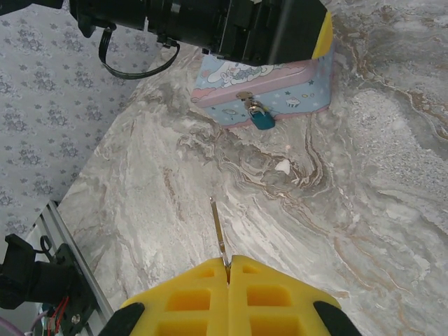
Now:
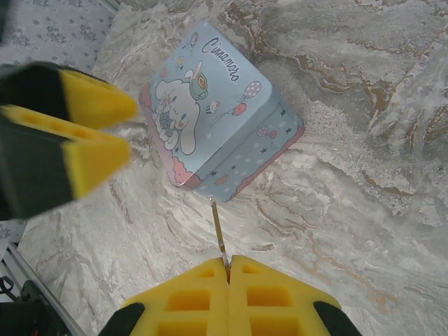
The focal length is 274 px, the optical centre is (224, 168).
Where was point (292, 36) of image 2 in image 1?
[407, 69]
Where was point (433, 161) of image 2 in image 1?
out of view
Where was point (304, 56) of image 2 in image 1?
[420, 95]
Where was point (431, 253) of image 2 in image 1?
out of view
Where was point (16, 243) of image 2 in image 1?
[56, 202]
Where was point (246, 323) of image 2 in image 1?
on the gripper
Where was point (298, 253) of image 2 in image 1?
[379, 313]
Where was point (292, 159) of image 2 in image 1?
[387, 206]
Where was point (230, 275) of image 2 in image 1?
on the gripper
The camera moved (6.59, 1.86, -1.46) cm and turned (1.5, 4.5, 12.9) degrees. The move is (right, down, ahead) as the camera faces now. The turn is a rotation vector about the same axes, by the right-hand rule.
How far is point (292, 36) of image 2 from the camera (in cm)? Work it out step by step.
Match in image 1: (407, 69)
Lens distortion: small
With the camera's turn undone = (407, 69) rotated by (-1.5, -4.5, -12.9) degrees = (352, 47)
Parallax in x = 352 - 292 = 60 px
Pixels from centre = 352 - 224 = 128 px
Depth = (focal length * move right - pixels from centre * move ahead) / parallax = (274 * 6.59 - 128 * (-1.46)) / 60 = (1805.66 - (-186.88)) / 60 = 1992.54 / 60 = 33.2 cm
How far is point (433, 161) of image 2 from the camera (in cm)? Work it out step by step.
Match in image 1: out of view, so can't triangulate
Depth by eye ≈ 20.1 cm
